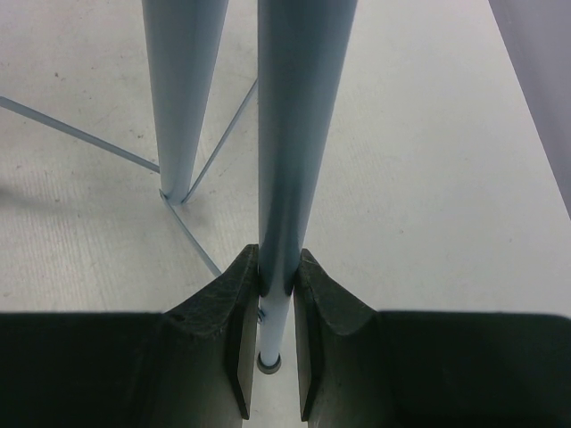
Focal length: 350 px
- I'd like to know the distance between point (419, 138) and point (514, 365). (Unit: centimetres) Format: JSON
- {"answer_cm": 36.5}
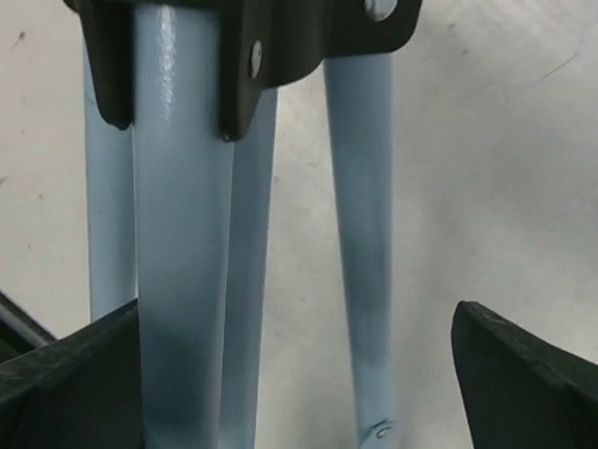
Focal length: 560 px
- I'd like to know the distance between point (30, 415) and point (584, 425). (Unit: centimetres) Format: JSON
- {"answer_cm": 8.0}
